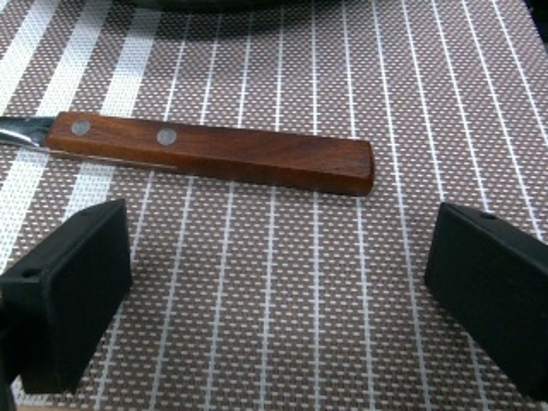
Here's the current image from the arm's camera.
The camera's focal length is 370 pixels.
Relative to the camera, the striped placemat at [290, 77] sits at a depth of 137 mm.
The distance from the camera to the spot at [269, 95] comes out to 132 mm.
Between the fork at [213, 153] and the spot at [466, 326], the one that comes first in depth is the spot at [466, 326].
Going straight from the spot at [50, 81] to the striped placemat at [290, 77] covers 88 mm.
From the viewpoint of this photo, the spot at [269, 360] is 91 mm away.
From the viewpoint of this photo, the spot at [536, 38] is 154 mm away.
